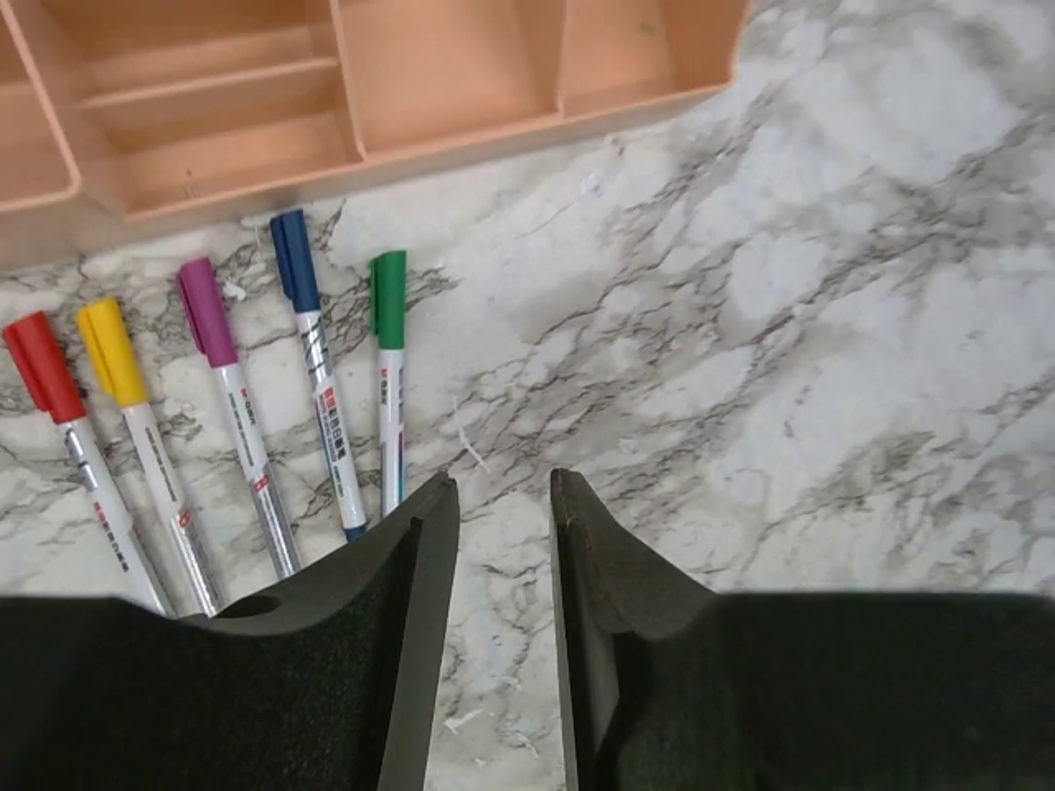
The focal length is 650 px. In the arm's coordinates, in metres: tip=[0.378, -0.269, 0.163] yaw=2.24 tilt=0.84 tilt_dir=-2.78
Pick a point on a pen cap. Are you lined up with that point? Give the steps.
Pen cap: at (38, 355)
Spot straight below the gripper: (408, 420)
Offset right in the image ≈ -0.134 m
Offset up in the image ≈ 0.031 m
Image right, in the arm's axes = (cos(yaw), sin(yaw)) = (cos(2.24), sin(2.24)) = (-0.620, 0.784)
Image up, in the arm's axes = (-sin(yaw), cos(yaw)) = (-0.784, -0.620)
Move = offset right × image right + offset up × image up = -0.134 × (-0.620, 0.784) + 0.031 × (-0.784, -0.620) = (0.059, -0.124) m
Goal = tip + move = (0.378, -0.269) + (0.059, -0.124) = (0.437, -0.393) m
Length of the move = √(0.059² + (-0.124)²) = 0.137 m
Lined up (within 0.02 m)? 0.137 ≥ 0.02, so no
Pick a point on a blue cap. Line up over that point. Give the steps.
Blue cap: at (287, 226)
Spot straight below the gripper: (408, 420)
Offset right in the image ≈ -0.048 m
Offset up in the image ≈ 0.080 m
Image right, in the arm's axes = (cos(yaw), sin(yaw)) = (cos(2.24), sin(2.24)) = (-0.620, 0.784)
Image up, in the arm's axes = (-sin(yaw), cos(yaw)) = (-0.784, -0.620)
Move = offset right × image right + offset up × image up = -0.048 × (-0.620, 0.784) + 0.080 × (-0.784, -0.620) = (-0.033, -0.087) m
Goal = tip + move = (0.378, -0.269) + (-0.033, -0.087) = (0.345, -0.356) m
Length of the move = √((-0.033)² + (-0.087)²) = 0.093 m
Lined up before moving (within 0.02 m)? 0.093 ≥ 0.02, so no
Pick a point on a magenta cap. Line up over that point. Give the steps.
Magenta cap: at (203, 304)
Spot straight below the gripper: (408, 420)
Offset right in the image ≈ -0.078 m
Offset up in the image ≈ 0.049 m
Image right, in the arm's axes = (cos(yaw), sin(yaw)) = (cos(2.24), sin(2.24)) = (-0.620, 0.784)
Image up, in the arm's axes = (-sin(yaw), cos(yaw)) = (-0.784, -0.620)
Move = offset right × image right + offset up × image up = -0.078 × (-0.620, 0.784) + 0.049 × (-0.784, -0.620) = (0.010, -0.092) m
Goal = tip + move = (0.378, -0.269) + (0.010, -0.092) = (0.388, -0.361) m
Length of the move = √(0.010² + (-0.092)²) = 0.093 m
Lined up before moving (within 0.02 m)? 0.093 ≥ 0.02, so no
